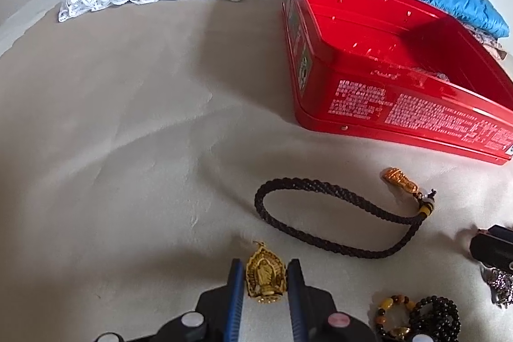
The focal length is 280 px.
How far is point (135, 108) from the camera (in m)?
0.18
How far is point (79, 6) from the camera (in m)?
0.26
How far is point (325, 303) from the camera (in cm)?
9.0
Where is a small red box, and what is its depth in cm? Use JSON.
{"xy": [380, 65], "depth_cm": 13.8}
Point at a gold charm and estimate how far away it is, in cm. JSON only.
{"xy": [265, 268], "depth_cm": 12.6}
